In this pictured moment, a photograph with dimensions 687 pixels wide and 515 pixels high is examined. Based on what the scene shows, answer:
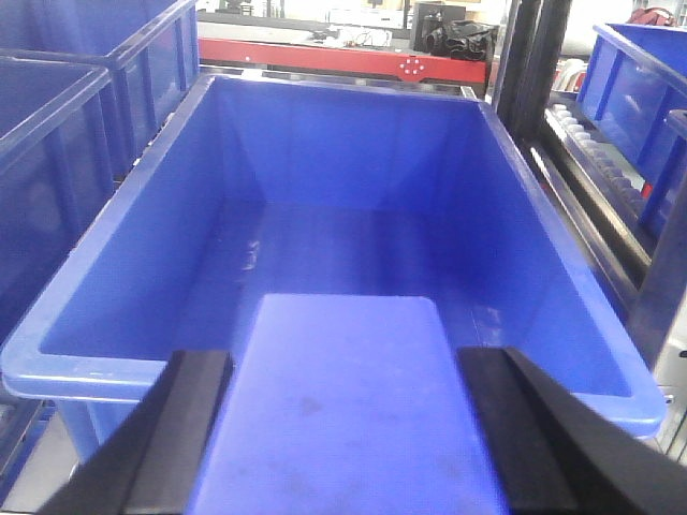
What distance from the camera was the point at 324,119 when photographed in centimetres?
67.4

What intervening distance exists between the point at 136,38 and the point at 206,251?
0.362 m

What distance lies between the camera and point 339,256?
0.643 meters

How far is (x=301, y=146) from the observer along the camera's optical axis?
0.692 metres

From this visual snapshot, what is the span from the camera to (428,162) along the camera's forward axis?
696 millimetres

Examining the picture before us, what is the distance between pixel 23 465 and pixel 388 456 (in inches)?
17.44

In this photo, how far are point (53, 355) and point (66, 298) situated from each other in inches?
1.77

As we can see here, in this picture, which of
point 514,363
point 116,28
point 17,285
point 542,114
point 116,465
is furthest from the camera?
point 116,28

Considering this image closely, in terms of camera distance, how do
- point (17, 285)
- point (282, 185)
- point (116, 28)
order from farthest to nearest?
point (116, 28) > point (282, 185) > point (17, 285)

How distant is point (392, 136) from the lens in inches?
26.83

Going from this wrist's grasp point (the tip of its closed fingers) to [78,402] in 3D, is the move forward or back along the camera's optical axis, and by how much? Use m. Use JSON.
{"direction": "forward", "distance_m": 0.170}

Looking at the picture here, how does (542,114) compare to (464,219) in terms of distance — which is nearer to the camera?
(464,219)

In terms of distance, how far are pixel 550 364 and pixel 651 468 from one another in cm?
35.1

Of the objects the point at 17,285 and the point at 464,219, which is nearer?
the point at 17,285

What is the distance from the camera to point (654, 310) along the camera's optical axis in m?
0.491

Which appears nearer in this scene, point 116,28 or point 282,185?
point 282,185

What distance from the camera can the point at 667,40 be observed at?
1.054 meters

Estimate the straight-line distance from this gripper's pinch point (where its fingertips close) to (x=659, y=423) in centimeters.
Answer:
24.1

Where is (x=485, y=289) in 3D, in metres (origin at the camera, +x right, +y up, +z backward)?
(0.147, -0.053, -0.554)

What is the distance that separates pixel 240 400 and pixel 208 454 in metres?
0.011

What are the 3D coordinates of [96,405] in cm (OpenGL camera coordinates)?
(-13.5, -9.0, -28.9)

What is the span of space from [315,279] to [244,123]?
0.747 ft

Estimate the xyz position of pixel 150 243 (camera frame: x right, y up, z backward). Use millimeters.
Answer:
(-163, -4, -446)

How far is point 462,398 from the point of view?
0.290 feet

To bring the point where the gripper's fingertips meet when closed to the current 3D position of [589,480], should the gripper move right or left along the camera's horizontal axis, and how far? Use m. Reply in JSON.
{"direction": "right", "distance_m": 0.033}

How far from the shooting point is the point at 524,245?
1.529ft

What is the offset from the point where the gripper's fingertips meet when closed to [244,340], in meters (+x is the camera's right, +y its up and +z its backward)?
(-0.097, -0.069, -0.392)
